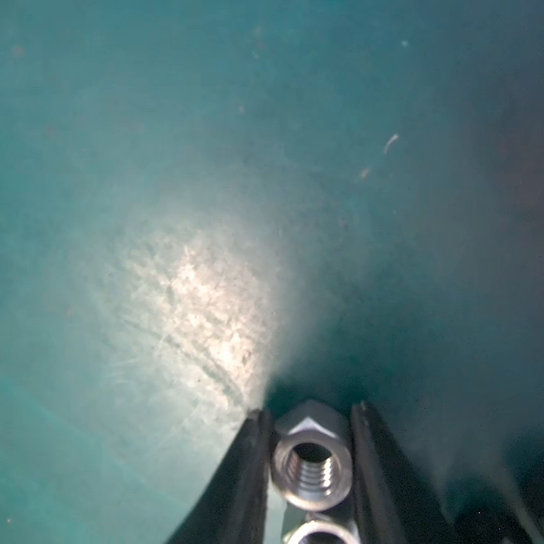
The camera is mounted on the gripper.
The nut at (313, 448) is roughly 2.2 centimeters across.
